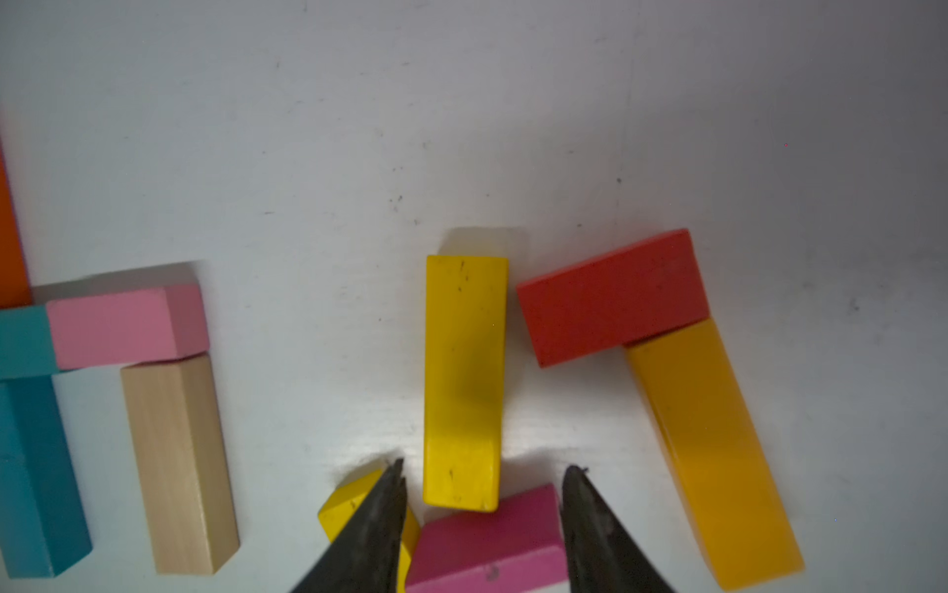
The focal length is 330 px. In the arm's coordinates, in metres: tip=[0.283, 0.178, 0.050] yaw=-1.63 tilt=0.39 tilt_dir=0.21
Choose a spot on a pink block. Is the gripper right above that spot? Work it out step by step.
Pink block: at (139, 326)
Where the gripper would land: (496, 434)
Gap right in the picture ≈ -0.148 m
Gap up in the picture ≈ 0.034 m
Picture right, in the arm's axes = (cos(yaw), sin(yaw)) = (cos(-1.63), sin(-1.63)) = (-0.059, -0.998)
Picture up, in the arm's axes = (-sin(yaw), cos(yaw)) = (0.998, -0.059)
Move = gap right × picture right + gap up × picture up = -0.148 × (-0.059, -0.998) + 0.034 × (0.998, -0.059) = (0.043, 0.146) m
Goal = tip + move = (0.283, 0.178) + (0.043, 0.146) = (0.326, 0.324) m
Distance to move = √(0.043² + 0.146²) = 0.152 m
Lined up (within 0.02 m)? 0.152 ≥ 0.02, so no
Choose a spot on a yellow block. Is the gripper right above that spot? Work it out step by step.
Yellow block: at (679, 365)
Where the gripper would land: (496, 434)
Gap right in the picture ≈ 0.064 m
Gap up in the picture ≈ 0.027 m
Picture right, in the arm's axes = (cos(yaw), sin(yaw)) = (cos(-1.63), sin(-1.63)) = (-0.059, -0.998)
Picture up, in the arm's axes = (-sin(yaw), cos(yaw)) = (0.998, -0.059)
Move = gap right × picture right + gap up × picture up = 0.064 × (-0.059, -0.998) + 0.027 × (0.998, -0.059) = (0.023, -0.065) m
Goal = tip + move = (0.283, 0.178) + (0.023, -0.065) = (0.306, 0.113) m
Distance to move = √(0.023² + (-0.065)²) = 0.069 m
Lined up (within 0.02 m)? 0.069 ≥ 0.02, so no
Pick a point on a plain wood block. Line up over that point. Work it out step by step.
Plain wood block: at (169, 390)
Where the gripper would land: (496, 434)
Gap right in the picture ≈ -0.139 m
Gap up in the picture ≈ 0.009 m
Picture right, in the arm's axes = (cos(yaw), sin(yaw)) = (cos(-1.63), sin(-1.63)) = (-0.059, -0.998)
Picture up, in the arm's axes = (-sin(yaw), cos(yaw)) = (0.998, -0.059)
Move = gap right × picture right + gap up × picture up = -0.139 × (-0.059, -0.998) + 0.009 × (0.998, -0.059) = (0.017, 0.138) m
Goal = tip + move = (0.283, 0.178) + (0.017, 0.138) = (0.300, 0.316) m
Distance to move = √(0.017² + 0.138²) = 0.139 m
Lined up already (within 0.02 m)? 0.139 ≥ 0.02, so no
